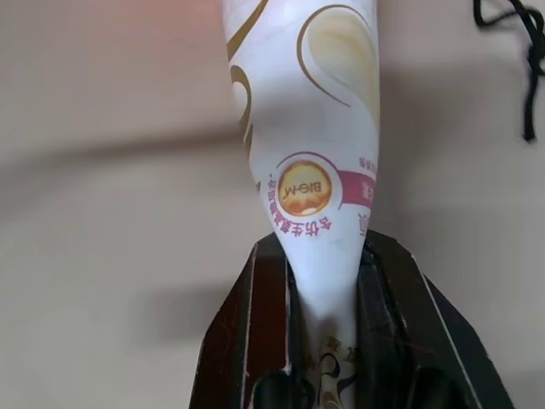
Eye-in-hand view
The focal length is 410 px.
### Taking depth into account, what's the distance between the white tube at pixel (303, 114) and pixel (246, 72) in meters? Just the number.
0.015

### At what distance from the camera does the white tube at pixel (303, 114) appear in meters? Just the number.
0.074

### How far from pixel (297, 183) is pixel (283, 235) in meters? Just the number.
0.009

### What's the depth of pixel (278, 23) in this frame in meters? Just the number.
0.077

### Depth to pixel (250, 312), please. Report lengths in meters. Just the number.
0.065

### does the camera sit more than 0.1 metres from pixel (283, 235)
no

### Which one is more distant from the lens: pixel (100, 197) or pixel (297, 183)?
pixel (100, 197)

### distance from camera to pixel (407, 338) in meters? Just the number.
0.060

